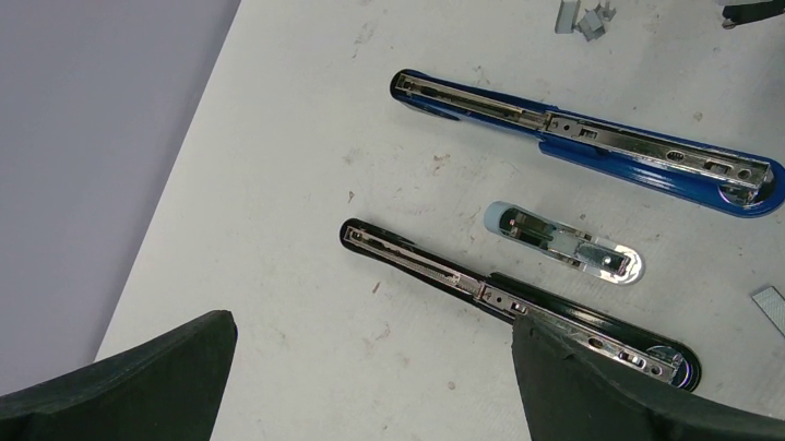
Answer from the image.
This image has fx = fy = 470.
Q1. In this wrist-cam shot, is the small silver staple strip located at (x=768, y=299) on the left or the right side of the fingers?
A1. To center on the small silver staple strip located at (x=768, y=299), the arm must translate right.

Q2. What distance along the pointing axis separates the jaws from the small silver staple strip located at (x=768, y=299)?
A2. For the fingertips to be even with the small silver staple strip located at (x=768, y=299), the arm must advance 8.2 cm.

